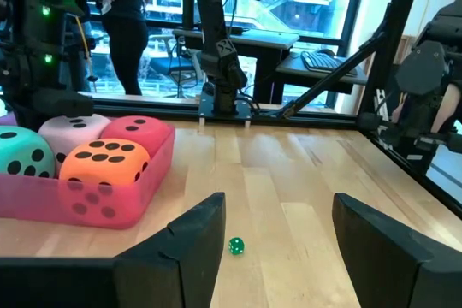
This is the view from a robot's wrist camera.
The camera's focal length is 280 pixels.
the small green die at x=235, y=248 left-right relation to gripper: Left
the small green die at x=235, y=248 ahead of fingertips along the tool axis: 16.9 centimetres
